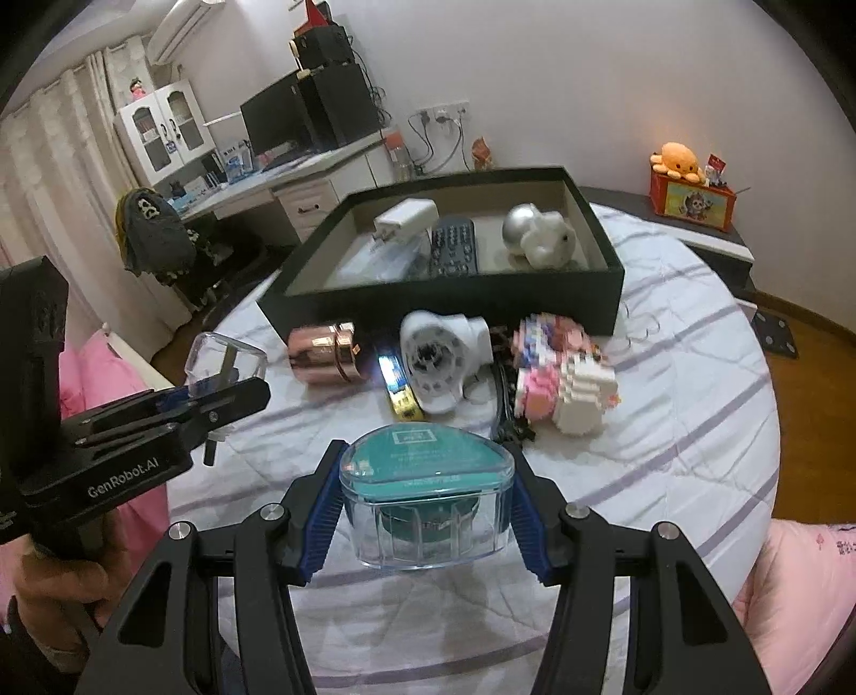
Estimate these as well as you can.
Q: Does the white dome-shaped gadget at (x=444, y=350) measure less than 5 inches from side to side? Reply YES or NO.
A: YES.
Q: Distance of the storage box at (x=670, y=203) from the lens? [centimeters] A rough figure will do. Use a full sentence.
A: The distance between the lens and the storage box at (x=670, y=203) is 80 centimeters.
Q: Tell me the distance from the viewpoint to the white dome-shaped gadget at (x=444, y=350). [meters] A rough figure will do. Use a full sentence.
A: The white dome-shaped gadget at (x=444, y=350) is at a depth of 0.20 meters.
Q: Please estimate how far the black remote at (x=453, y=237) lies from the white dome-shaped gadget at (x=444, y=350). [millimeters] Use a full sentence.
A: In the real scene, the black remote at (x=453, y=237) and the white dome-shaped gadget at (x=444, y=350) are separated by 160 millimeters, point to point.
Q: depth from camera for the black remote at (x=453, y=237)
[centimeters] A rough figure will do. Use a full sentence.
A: The estimated depth of the black remote at (x=453, y=237) from the camera is 30 centimeters.
